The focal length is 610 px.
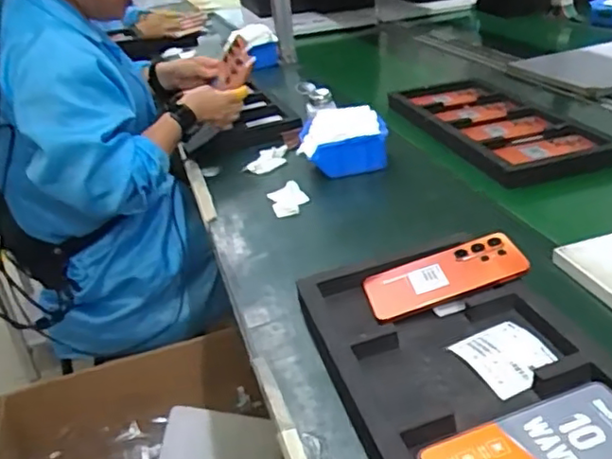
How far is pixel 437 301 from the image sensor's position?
0.627 metres

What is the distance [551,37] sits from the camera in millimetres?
1915

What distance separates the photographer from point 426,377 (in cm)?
56.1

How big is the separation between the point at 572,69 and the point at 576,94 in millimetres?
248

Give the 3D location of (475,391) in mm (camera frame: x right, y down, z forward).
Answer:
(150, 142, 536)

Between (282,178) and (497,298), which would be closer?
(497,298)

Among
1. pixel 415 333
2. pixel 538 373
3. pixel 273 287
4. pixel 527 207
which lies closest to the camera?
pixel 538 373

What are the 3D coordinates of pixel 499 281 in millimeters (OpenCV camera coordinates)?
(202, 54, 624)

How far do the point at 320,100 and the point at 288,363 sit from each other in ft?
1.837

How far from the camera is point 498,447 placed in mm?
465

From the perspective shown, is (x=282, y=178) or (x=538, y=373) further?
(x=282, y=178)

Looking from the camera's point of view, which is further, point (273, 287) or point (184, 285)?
point (184, 285)

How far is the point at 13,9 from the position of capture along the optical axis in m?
0.980

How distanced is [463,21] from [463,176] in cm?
147.5

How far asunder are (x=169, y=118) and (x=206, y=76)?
0.213 meters

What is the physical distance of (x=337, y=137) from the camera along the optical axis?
96.3cm

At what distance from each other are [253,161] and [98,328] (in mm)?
442

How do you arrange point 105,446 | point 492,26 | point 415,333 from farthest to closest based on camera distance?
point 492,26 → point 105,446 → point 415,333

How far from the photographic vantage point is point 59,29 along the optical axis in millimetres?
940

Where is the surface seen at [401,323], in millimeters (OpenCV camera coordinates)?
(98, 96, 626)

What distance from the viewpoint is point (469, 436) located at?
0.478 metres

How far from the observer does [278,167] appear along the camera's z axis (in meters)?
1.043

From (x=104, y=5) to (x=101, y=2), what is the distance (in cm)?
1.1
